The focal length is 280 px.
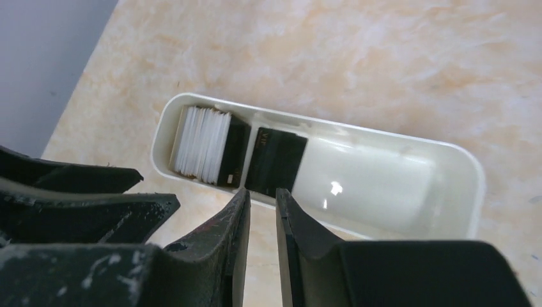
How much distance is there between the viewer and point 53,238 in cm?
14.6

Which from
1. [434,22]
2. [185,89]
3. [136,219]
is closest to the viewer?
[136,219]

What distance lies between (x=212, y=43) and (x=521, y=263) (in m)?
0.468

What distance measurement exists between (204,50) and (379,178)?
12.51 inches

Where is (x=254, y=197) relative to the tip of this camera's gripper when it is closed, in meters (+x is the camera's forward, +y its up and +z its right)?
(0.218, -0.035, -0.019)

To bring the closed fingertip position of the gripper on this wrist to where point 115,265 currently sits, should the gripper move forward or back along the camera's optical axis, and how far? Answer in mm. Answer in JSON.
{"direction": "back", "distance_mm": 117}

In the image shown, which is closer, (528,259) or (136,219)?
(136,219)

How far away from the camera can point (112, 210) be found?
16.7cm

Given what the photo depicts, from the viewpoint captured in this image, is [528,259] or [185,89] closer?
[528,259]

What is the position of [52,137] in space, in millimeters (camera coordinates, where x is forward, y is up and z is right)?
(502, 32, -403)

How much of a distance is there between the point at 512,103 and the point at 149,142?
0.476 metres

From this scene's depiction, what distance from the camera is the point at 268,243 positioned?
0.353 meters

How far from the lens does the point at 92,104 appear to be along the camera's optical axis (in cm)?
48.3

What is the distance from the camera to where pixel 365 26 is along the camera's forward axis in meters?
0.358

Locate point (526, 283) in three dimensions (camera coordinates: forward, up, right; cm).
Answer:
(27.0, -12.6, 25.1)

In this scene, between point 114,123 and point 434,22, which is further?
point 114,123

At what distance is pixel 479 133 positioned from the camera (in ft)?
0.987

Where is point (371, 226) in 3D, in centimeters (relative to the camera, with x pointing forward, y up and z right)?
(31.9, -8.3, 11.6)

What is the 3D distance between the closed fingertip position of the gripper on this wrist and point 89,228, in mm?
104

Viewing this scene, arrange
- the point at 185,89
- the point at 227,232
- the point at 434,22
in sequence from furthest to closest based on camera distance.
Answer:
1. the point at 185,89
2. the point at 434,22
3. the point at 227,232

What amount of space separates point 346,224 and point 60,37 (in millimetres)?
573

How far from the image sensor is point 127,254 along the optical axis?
0.108 feet

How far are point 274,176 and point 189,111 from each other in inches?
5.38

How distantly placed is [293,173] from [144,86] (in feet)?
0.962

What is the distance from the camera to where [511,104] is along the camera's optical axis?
29.6 cm

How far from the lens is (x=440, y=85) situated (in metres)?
0.320

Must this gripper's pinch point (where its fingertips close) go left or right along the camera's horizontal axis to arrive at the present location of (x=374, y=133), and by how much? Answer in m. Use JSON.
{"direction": "right", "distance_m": 0.108}
